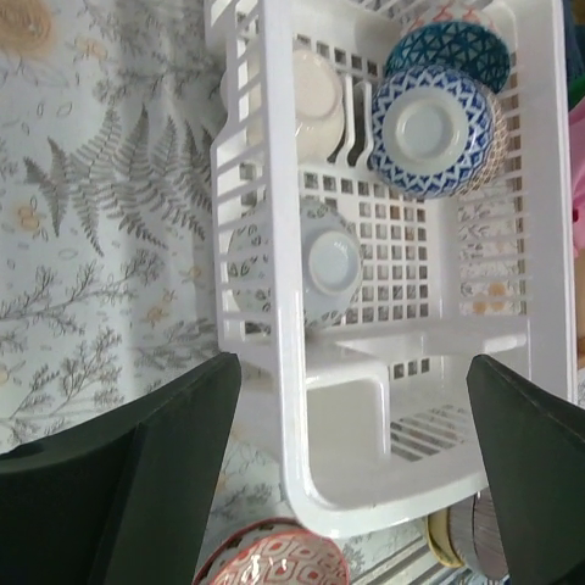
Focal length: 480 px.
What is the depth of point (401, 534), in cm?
49.3
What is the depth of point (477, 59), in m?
0.419
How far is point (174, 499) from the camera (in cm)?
9.6
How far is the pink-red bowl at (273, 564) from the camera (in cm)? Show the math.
Real span ≈ 8.8 cm
Edge pixels: (215, 550), (340, 550)
Span in pixels = 340 − 215 = 125 px
Depth = focal length × real span ÷ span in pixels = 480 × 8.8 ÷ 125 = 33.8 cm
